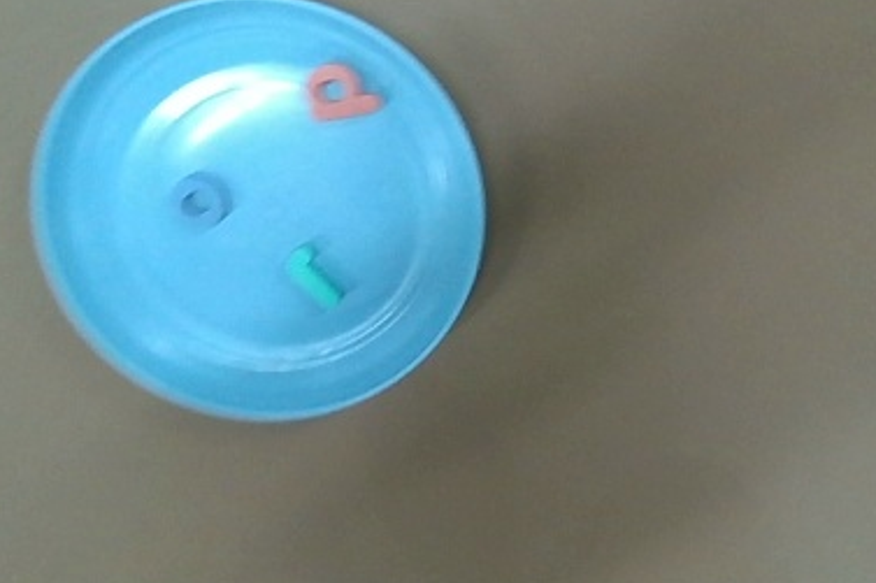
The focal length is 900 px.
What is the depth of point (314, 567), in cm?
48.7
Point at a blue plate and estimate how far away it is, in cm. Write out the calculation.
Location: (259, 182)
Edges: (33, 207), (484, 207)
Size in the image = 484 - 33 = 451 px
Physical size: about 19.9 cm
Distance from the camera = focal length * physical size / size in the image = 900 * 19.9 / 451 = 39.7 cm
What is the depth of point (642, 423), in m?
0.490
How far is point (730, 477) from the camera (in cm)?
50.8
